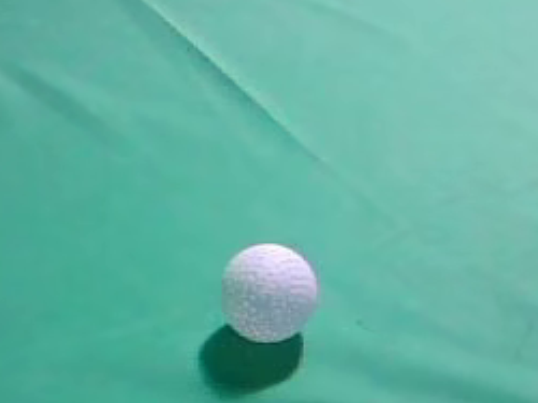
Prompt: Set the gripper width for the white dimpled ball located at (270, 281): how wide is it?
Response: 3.8 cm

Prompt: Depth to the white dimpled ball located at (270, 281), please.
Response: 41.6 cm

